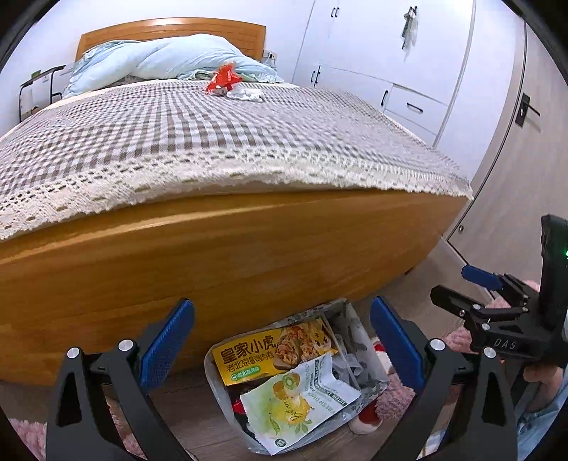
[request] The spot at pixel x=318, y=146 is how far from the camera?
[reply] 0.192 m
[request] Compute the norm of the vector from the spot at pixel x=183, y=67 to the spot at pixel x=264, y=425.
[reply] 1.379 m
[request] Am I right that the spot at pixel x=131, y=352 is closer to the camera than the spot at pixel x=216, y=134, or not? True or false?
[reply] True
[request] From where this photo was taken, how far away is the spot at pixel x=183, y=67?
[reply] 0.798 m
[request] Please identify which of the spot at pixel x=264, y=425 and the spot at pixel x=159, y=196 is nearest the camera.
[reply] The spot at pixel x=159, y=196
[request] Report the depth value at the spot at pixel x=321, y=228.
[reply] 0.196 m
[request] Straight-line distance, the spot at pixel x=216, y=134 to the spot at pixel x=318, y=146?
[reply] 0.094 m
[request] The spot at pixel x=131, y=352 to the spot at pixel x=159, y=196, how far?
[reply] 0.091 m
